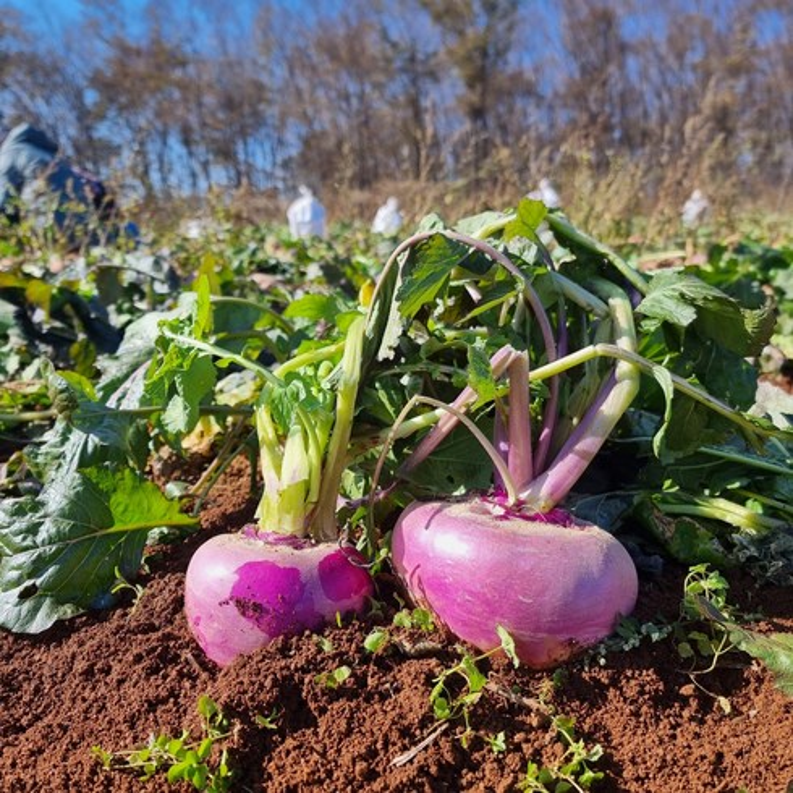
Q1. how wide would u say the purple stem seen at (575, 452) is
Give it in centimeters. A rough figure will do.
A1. 2 cm.

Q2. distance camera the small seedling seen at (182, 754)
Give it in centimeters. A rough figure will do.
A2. 65 cm.

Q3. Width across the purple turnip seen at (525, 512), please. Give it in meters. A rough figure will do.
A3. 0.14 m.

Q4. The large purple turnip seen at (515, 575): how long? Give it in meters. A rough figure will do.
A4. 0.14 m.

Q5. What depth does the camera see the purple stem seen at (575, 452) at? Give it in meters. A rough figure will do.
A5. 0.75 m.

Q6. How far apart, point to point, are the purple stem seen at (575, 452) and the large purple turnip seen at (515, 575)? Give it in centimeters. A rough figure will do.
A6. 10 cm.

